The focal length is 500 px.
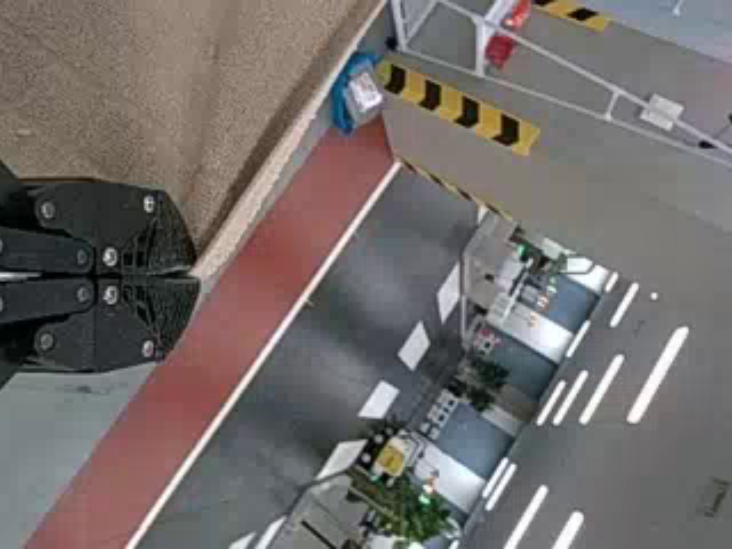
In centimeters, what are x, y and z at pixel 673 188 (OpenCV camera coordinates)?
(115.0, -32.1, 184.6)

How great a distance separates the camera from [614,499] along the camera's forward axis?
4.80 m

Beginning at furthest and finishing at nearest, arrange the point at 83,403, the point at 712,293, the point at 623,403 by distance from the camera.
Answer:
the point at 623,403, the point at 712,293, the point at 83,403

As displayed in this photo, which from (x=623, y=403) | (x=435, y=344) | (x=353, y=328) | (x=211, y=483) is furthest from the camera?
(x=435, y=344)

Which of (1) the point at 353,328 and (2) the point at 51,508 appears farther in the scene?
(1) the point at 353,328

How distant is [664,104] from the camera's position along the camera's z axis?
194.1cm

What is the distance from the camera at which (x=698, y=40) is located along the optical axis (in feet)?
6.55

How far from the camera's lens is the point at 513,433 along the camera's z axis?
13.70 meters

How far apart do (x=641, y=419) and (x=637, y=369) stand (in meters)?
1.59

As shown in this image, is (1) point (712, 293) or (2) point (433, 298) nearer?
(1) point (712, 293)

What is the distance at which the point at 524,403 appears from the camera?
45.324 feet

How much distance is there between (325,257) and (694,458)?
3.20m

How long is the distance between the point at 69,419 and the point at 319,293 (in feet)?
5.55

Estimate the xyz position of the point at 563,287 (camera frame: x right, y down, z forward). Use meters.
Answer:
(5.223, 0.333, 13.117)

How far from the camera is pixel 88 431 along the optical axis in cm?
189.8

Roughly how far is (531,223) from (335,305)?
1.54m

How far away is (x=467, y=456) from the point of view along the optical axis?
13728 millimetres

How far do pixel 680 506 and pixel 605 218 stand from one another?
103.08 inches

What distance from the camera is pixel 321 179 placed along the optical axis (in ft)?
7.99

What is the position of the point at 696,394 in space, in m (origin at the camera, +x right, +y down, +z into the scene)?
(2.953, 1.075, 4.416)

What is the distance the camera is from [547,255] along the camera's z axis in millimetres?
10108

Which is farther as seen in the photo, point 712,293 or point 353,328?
point 353,328

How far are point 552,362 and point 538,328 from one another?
1.15m
